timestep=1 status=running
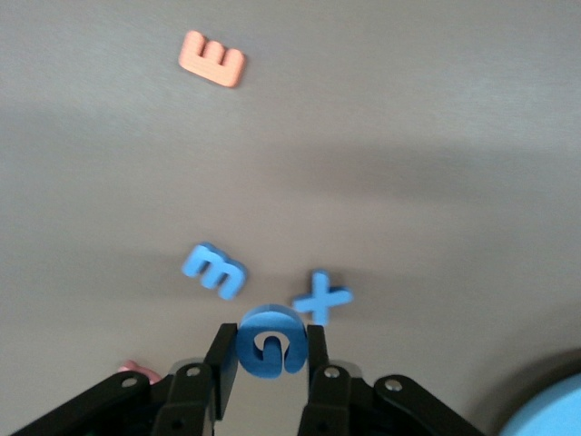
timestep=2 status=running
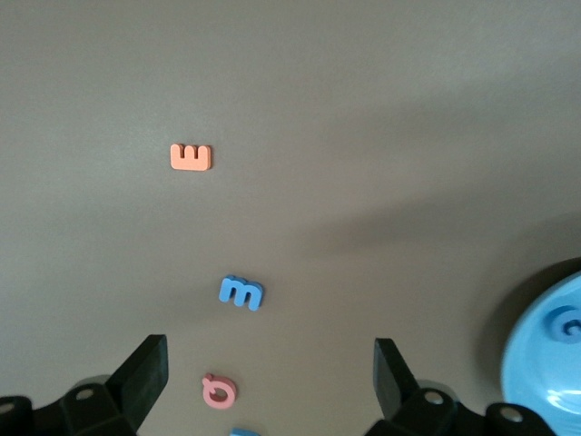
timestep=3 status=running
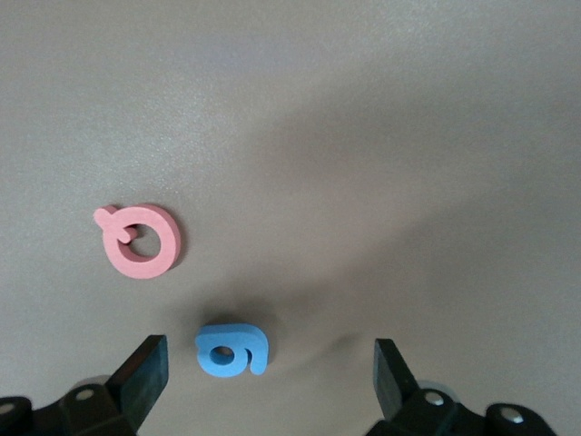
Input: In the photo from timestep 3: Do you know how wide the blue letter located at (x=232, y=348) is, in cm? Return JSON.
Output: {"estimate_cm": 3.4}
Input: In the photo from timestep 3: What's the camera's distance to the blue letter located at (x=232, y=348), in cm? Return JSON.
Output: {"estimate_cm": 16.2}
